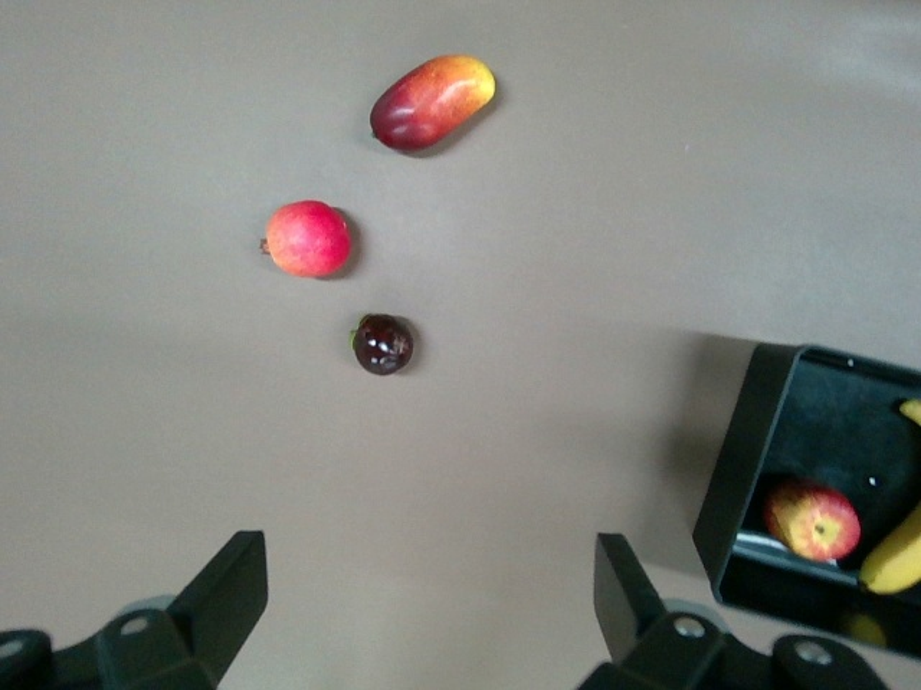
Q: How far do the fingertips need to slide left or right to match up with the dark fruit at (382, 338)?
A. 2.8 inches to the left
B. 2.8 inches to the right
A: A. 2.8 inches to the left
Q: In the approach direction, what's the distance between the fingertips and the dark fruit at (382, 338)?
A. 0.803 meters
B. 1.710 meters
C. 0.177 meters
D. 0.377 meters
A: D. 0.377 meters
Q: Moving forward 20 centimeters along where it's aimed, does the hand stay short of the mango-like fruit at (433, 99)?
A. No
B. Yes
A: B. Yes
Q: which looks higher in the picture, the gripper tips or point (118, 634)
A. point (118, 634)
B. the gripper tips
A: B. the gripper tips
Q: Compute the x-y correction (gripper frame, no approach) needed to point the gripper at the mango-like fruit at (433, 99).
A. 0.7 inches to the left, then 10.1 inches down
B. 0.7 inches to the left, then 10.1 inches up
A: B. 0.7 inches to the left, then 10.1 inches up
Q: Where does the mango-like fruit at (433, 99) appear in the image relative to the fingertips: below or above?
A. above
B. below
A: A. above
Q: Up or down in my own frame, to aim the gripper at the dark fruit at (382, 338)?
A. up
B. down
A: A. up
